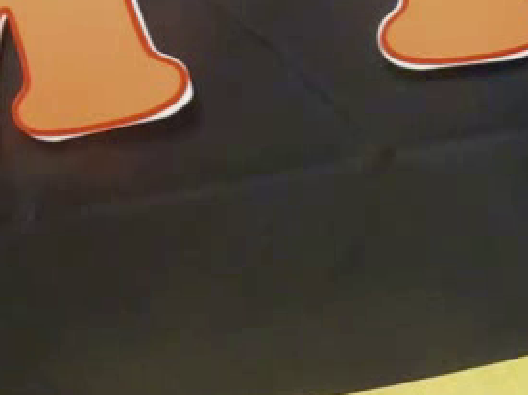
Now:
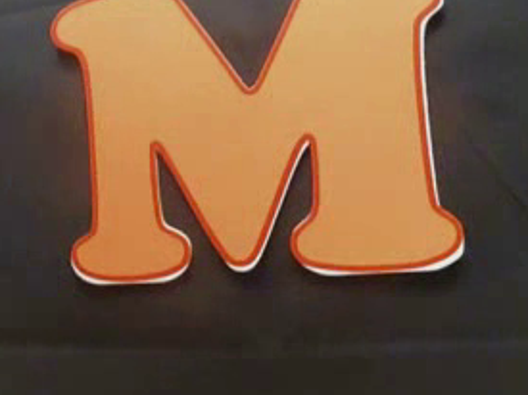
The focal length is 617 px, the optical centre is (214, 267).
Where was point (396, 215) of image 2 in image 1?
[112, 68]
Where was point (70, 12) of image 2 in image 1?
out of view
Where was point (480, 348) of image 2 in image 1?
[242, 191]
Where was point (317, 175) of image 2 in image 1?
[22, 45]
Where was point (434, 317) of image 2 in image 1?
[184, 165]
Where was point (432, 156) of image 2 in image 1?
[137, 1]
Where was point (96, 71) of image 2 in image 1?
out of view
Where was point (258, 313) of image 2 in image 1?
[10, 190]
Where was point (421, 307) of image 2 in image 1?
[167, 157]
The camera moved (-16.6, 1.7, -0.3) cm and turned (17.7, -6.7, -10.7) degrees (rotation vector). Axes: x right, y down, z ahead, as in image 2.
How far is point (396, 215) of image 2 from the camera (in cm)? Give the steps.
In image 1: (112, 68)
Lens distortion: too large to triangulate
Depth by eye ≈ 53.2 cm
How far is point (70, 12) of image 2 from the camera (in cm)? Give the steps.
In image 1: out of view, so can't triangulate
Depth by eye ≈ 55.8 cm
